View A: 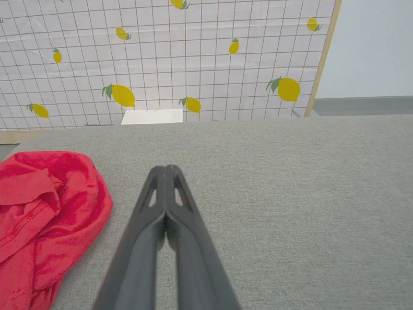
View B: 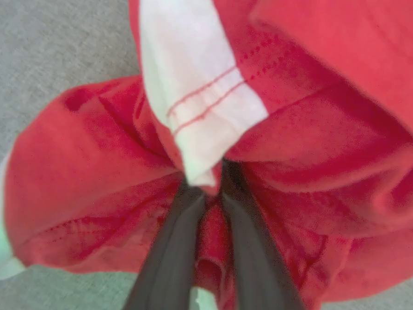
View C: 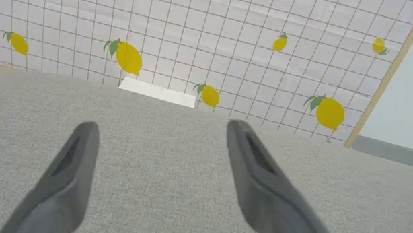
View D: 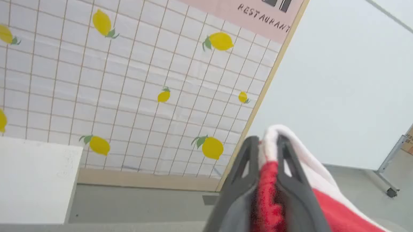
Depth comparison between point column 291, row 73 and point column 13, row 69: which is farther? point column 291, row 73
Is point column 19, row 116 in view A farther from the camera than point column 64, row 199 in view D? yes
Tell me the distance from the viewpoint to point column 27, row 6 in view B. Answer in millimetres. 93 mm
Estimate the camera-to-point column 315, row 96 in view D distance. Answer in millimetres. 1098 mm
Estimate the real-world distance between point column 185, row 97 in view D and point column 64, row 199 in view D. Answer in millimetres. 388 mm
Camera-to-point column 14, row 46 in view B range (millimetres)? 94 mm
